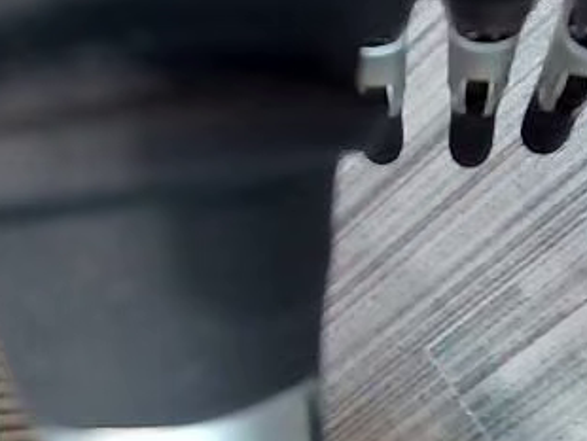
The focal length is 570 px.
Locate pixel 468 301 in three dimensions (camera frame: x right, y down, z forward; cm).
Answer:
(17.6, 8.1, 55.0)

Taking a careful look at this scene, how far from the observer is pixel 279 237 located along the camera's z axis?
0.07 m

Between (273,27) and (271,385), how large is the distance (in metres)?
0.04

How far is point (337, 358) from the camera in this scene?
1.967 ft

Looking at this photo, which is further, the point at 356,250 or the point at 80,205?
the point at 356,250

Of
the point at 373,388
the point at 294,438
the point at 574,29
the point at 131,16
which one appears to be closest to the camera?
the point at 131,16

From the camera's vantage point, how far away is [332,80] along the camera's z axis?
6.2 centimetres

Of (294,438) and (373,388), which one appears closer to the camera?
(294,438)

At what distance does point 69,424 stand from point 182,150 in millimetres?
40

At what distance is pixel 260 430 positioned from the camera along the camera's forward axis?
2.96 inches

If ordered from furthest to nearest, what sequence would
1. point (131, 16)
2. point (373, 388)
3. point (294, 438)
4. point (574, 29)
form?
point (373, 388) → point (574, 29) → point (294, 438) → point (131, 16)

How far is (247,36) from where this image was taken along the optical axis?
56mm

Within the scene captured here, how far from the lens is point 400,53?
0.13 m

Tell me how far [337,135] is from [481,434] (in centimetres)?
52.2

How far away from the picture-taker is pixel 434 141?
2.024ft

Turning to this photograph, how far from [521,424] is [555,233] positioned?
18.9 centimetres

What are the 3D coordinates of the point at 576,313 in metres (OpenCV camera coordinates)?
(0.266, 0.086, 0.499)

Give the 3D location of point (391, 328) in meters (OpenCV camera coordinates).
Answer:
(0.102, 0.113, 0.581)

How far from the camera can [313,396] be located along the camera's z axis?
0.08m

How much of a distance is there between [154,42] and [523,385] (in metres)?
0.53

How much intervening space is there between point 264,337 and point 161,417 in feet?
0.05

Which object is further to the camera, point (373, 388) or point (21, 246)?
point (373, 388)

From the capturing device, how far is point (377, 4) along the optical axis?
63 mm
